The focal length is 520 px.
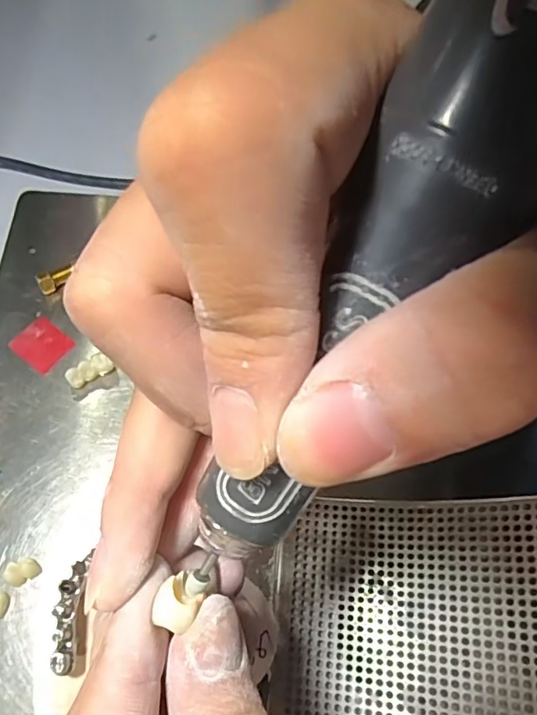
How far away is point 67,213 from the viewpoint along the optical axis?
0.930 feet

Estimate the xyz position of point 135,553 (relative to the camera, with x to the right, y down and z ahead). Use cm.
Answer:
(-2.8, 4.1, 10.1)

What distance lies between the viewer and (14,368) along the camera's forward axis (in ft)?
0.768

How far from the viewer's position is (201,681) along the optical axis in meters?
0.099

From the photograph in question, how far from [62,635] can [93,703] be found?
51 mm

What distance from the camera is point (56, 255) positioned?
267 mm

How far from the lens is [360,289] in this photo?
82 millimetres

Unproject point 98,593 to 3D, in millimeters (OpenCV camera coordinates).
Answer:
(-35, 49, 97)

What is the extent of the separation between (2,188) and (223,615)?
0.267 meters

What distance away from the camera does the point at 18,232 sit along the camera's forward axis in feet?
0.887

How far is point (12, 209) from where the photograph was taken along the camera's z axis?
276 millimetres

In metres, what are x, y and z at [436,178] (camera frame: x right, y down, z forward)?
(0.020, -0.021, 0.077)

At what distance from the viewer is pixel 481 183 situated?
0.251 feet

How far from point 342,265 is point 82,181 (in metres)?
0.246

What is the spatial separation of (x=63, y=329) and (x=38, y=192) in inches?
3.37

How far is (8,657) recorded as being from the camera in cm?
17.7
